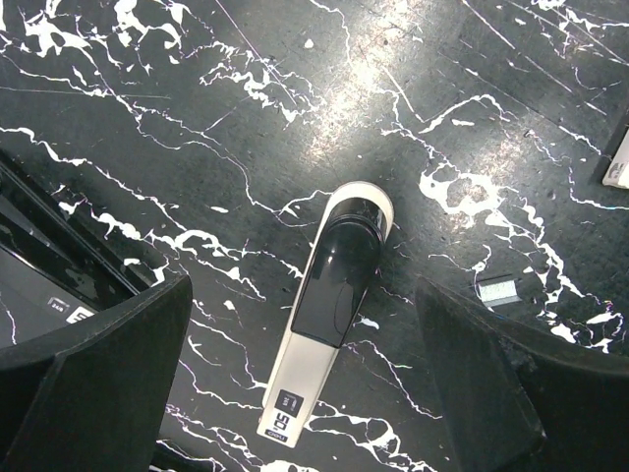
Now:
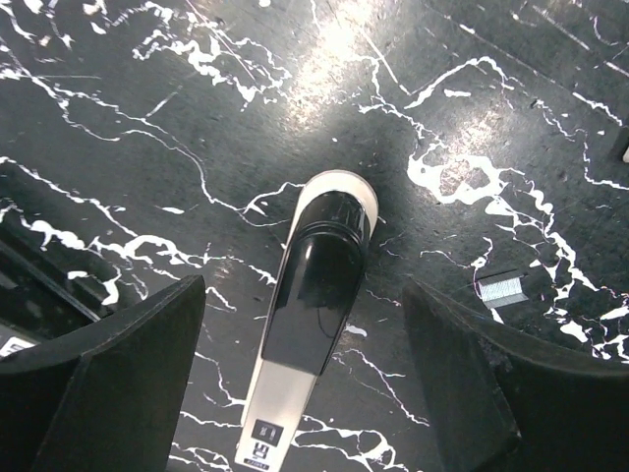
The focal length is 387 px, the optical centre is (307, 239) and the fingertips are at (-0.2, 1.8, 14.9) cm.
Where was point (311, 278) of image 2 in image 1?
[338, 259]
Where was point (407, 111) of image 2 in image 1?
[421, 135]
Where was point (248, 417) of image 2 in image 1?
[271, 394]
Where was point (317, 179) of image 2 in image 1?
[344, 188]
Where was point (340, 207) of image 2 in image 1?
[363, 207]
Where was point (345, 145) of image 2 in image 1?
[368, 161]
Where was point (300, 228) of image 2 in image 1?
[330, 221]
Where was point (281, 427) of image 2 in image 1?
[302, 398]
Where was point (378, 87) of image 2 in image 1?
[398, 115]
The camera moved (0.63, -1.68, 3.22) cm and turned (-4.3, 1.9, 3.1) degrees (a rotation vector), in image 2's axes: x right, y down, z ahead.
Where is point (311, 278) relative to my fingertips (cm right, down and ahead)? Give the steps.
In image 1: (338, 259)
Lens distortion: small
With the camera's turn undone = (338, 259) rotated by (4.3, -1.9, -3.1) degrees = (325, 229)
Disparity in y = 229 - 278 = -49 px
Pixels from centre = 229 - 239 = -10 px
Depth = (focal length · move down - pixels from centre · move ahead) / disparity = (387 · (-1.68) - (-10) · 3.22) / (-49) = (-650.16 - (-32.2)) / (-49) = -617.96 / (-49) = 12.6 cm
Right of the camera = (x - centre x) · depth / focal length = (311 - 307) · 12.6 / 387 = 0.1 cm
Down from the camera = (y - centre y) · depth / focal length = (278 - 239) · 12.6 / 387 = 1.3 cm
From the fingertips = (right, down, depth) - fingertips = (0.1, 1.3, 12.6) - (-0.2, 1.8, 14.9) = (0.3, -0.5, -2.3) cm
Is that point where the fingertips would close? no
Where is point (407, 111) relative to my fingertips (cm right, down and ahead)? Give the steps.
In image 1: (421, 135)
Lens distortion: small, but the parallax is too slight for a reliable depth
Estimated depth ≈ 16.6 cm
Right of the camera = (x - centre x) · depth / focal length = (407 - 307) · 16.6 / 387 = 4.3 cm
Down from the camera = (y - centre y) · depth / focal length = (111 - 239) · 16.6 / 387 = -5.5 cm
From the fingertips = (right, down, depth) - fingertips = (4.3, -5.5, 16.6) - (-0.2, 1.8, 14.9) = (4.5, -7.3, 1.7) cm
Is that point where the fingertips would close? no
